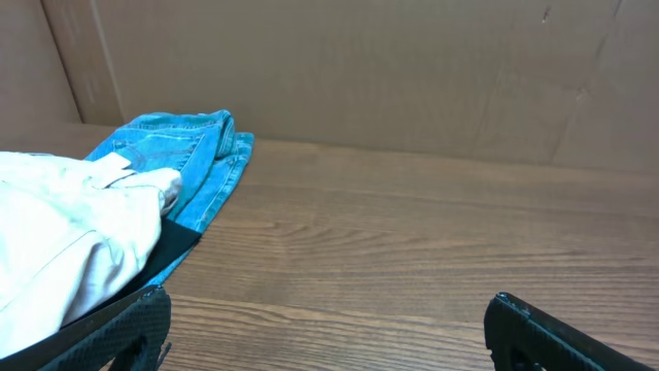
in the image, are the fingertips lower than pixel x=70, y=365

no

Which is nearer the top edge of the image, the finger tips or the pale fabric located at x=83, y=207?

the pale fabric located at x=83, y=207

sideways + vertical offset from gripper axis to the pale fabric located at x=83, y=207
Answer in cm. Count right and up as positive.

[-24.4, -9.1]

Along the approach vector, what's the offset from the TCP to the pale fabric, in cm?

21.4

